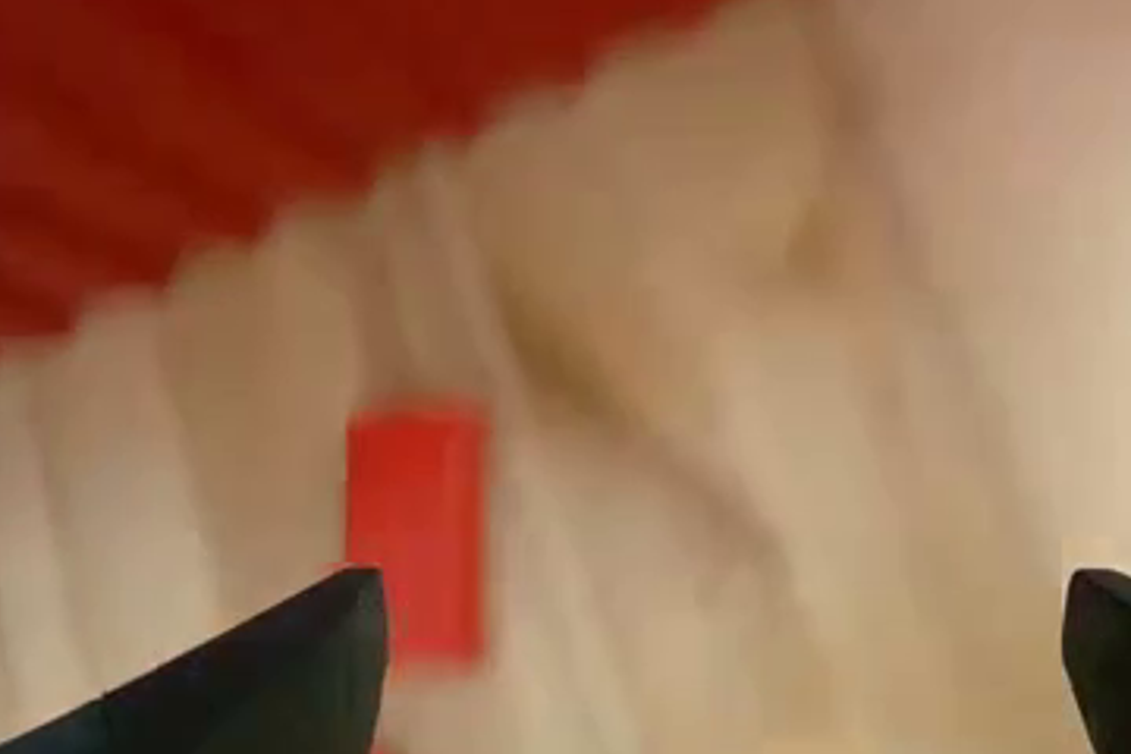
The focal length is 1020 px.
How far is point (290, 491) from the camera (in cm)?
25.6
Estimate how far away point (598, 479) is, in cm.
23.7
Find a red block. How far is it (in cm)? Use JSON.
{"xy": [413, 444], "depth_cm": 23.3}
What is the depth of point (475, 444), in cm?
23.8
